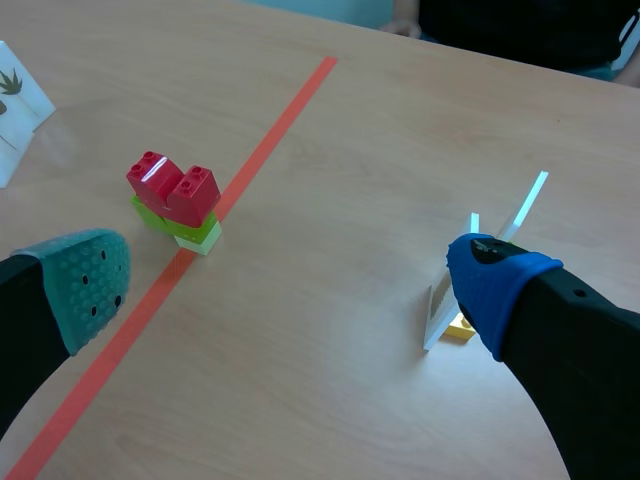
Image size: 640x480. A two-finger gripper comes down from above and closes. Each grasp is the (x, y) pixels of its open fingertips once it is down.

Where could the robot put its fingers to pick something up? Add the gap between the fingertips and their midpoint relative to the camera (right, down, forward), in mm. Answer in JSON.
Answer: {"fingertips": [[127, 196], [226, 193]], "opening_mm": 87, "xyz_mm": [-130, -38, 341]}

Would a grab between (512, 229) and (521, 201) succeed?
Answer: No

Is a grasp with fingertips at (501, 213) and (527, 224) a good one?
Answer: Yes

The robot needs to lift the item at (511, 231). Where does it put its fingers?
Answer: [[498, 210], [531, 227]]

